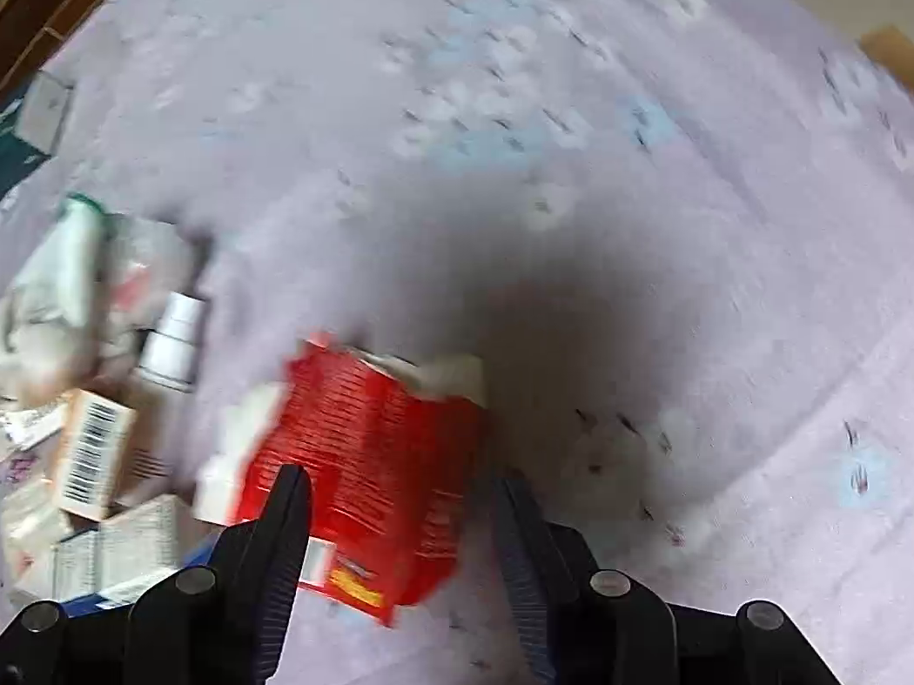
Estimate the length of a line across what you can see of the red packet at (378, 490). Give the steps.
Real span ≈ 6.5 cm
Endpoints: (261, 444), (457, 522)
Span in pixels = √((457 - 261)² + (522 - 444)²) = 211 px
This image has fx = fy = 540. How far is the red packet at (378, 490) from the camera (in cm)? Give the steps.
Distance = focal length × real span / span in pixels = 540 × 6.5 / 211 = 16.6 cm
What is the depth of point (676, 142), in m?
0.164
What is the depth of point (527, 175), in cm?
18.8
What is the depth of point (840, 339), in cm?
12.4
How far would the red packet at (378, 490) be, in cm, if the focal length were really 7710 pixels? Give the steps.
Distance = focal length × real span / span in pixels = 7710 × 6.5 / 211 = 237.5 cm
